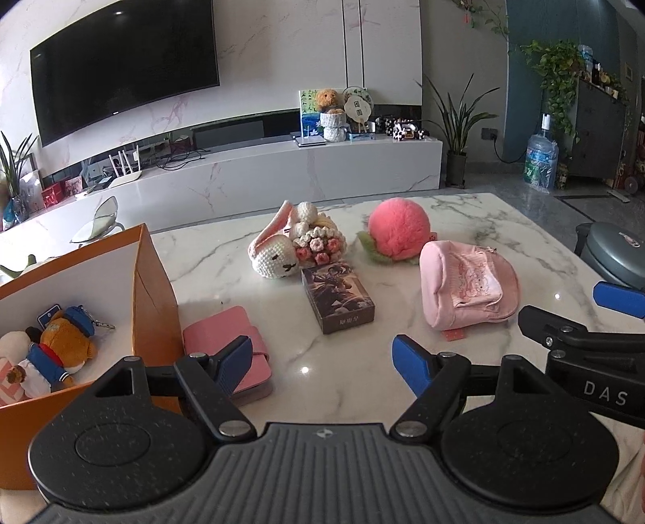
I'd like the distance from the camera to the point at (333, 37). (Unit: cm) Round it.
Along the camera's viewing axis, the point at (333, 37) is 130 centimetres out.

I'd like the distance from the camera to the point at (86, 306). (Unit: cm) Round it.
Along the camera's viewing axis, the point at (86, 306) is 28 centimetres out.

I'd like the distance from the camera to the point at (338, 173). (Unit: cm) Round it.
Along the camera's viewing axis, the point at (338, 173) is 152 centimetres out.

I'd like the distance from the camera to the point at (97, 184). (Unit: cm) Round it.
Along the camera's viewing axis, the point at (97, 184) is 133 centimetres out.

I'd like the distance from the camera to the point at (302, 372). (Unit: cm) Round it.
Along the camera's viewing axis, the point at (302, 372) is 26 centimetres out.

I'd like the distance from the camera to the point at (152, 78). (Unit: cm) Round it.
Along the camera's viewing axis, the point at (152, 78) is 112 centimetres out.

